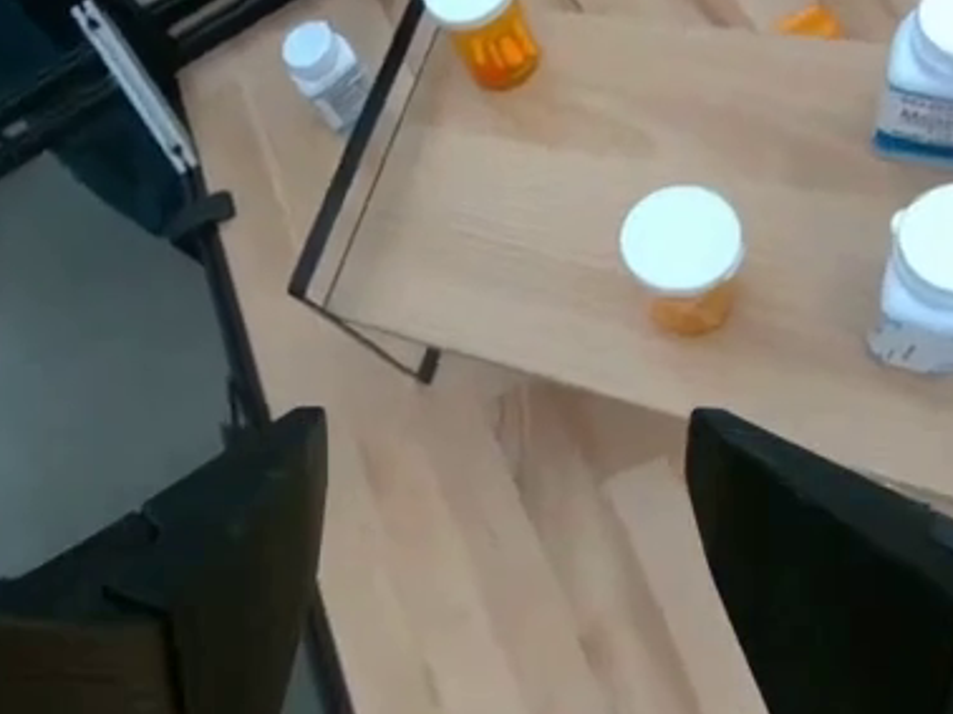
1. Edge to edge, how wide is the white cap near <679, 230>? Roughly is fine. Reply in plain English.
In reality, the white cap near <679, 230> is 4 centimetres wide.
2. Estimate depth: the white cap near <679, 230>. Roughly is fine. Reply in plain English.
The z-distance from the camera to the white cap near <679, 230> is 31 centimetres.
